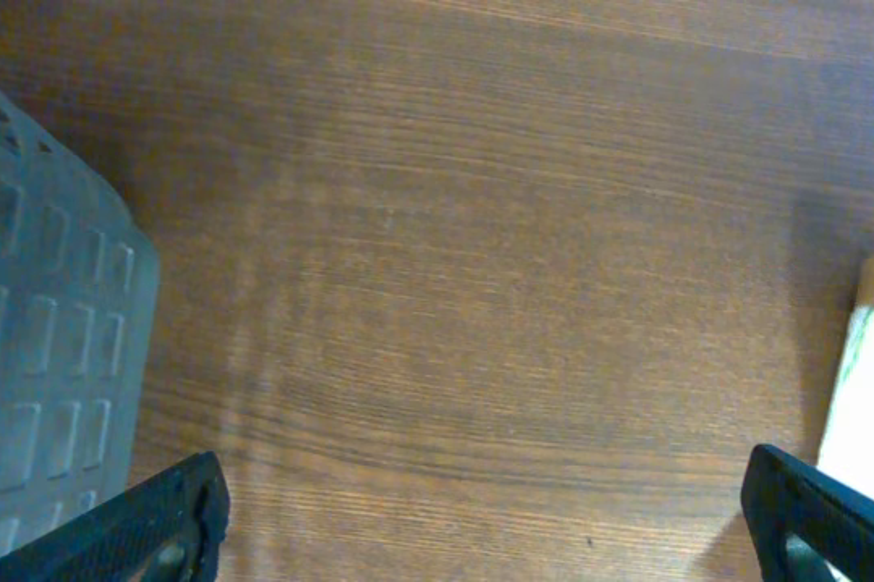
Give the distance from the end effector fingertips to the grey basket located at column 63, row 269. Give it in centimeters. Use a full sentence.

The gap between the jaw tips and the grey basket is about 19.8 cm.

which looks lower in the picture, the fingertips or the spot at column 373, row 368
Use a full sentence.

In the picture, the fingertips appear lower than the spot at column 373, row 368.

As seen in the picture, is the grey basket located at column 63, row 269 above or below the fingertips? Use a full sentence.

In the picture, the grey basket located at column 63, row 269 is above the fingertips.

